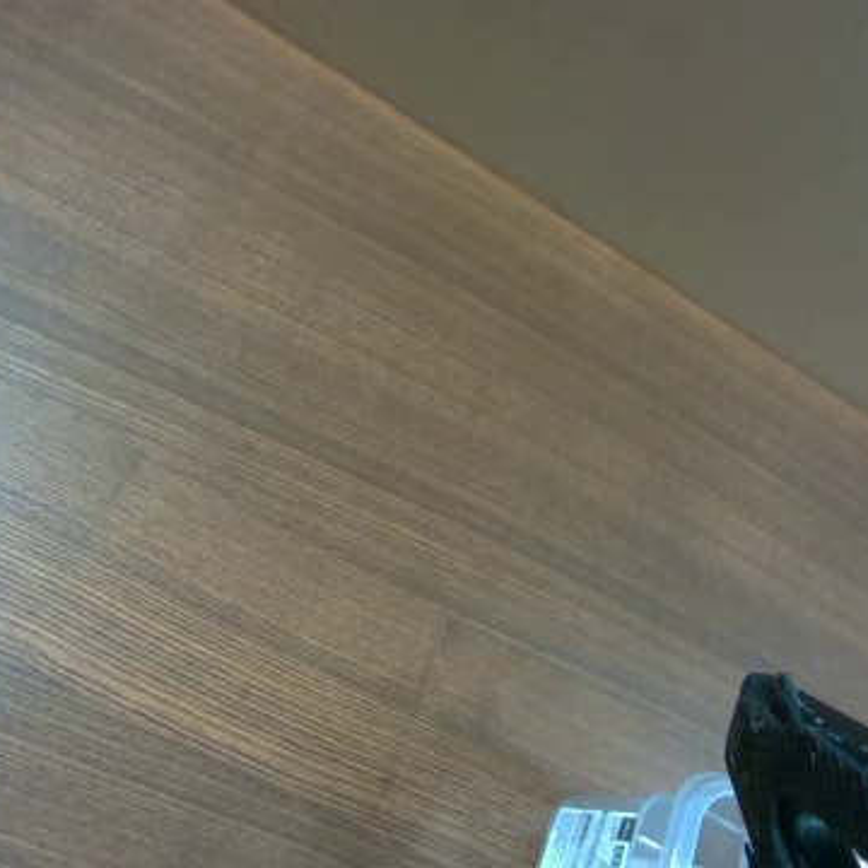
Q: How would the gripper need to translate, in its own coordinates, for its tips to touch the container at (676, 830)?
A. left 4.5in, down 7.0in, forward 4.6in B. left 4.5in, up 7.0in, forward 4.6in C. right 4.5in, down 7.0in, forward 4.6in D. right 4.5in, up 7.0in, forward 4.6in
A: C
